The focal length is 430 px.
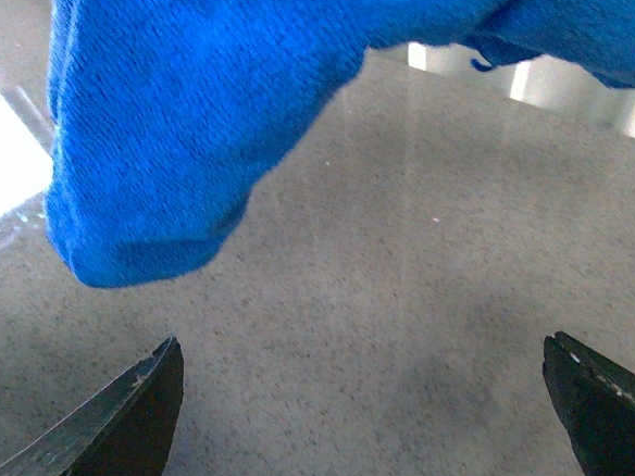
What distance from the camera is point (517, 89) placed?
531 mm

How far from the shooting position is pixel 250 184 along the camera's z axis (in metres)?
0.13

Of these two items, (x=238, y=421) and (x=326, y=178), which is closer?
(x=238, y=421)

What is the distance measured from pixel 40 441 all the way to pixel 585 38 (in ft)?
0.46

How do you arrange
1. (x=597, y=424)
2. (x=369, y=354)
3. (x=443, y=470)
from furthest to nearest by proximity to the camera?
(x=369, y=354), (x=443, y=470), (x=597, y=424)

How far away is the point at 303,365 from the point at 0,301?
300 mm

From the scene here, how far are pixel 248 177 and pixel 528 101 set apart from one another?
1.661 feet

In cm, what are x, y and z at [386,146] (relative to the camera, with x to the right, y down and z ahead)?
(8.1, -10.7, 50.9)

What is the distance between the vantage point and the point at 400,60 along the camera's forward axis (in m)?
0.64

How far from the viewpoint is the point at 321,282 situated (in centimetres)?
38.3

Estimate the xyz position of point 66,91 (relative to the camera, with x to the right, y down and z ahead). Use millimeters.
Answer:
(-66, -39, 115)

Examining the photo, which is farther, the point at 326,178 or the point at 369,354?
the point at 326,178

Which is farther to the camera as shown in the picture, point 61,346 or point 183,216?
point 61,346

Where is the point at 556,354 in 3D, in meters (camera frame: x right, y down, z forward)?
(0.053, 0.026, 0.094)

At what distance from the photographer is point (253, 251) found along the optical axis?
415 millimetres

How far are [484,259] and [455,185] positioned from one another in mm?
101

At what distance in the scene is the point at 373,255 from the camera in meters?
0.40

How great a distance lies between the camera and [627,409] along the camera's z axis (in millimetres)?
74

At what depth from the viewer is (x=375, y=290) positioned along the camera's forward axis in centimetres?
37.2

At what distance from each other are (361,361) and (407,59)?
476 millimetres

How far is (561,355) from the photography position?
3.63 inches

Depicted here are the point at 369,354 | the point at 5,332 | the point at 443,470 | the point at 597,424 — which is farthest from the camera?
the point at 5,332

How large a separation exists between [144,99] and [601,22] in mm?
113
